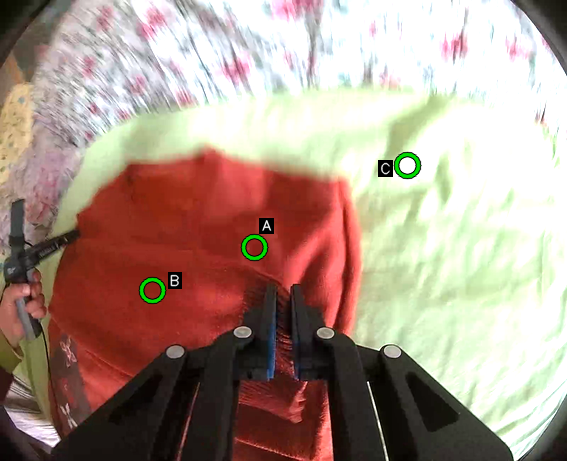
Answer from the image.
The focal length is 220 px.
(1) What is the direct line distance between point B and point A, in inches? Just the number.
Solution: 4.0
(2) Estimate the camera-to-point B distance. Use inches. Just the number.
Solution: 6.5
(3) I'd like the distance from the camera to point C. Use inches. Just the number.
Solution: 6.7
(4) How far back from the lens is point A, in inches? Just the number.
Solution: 6.6
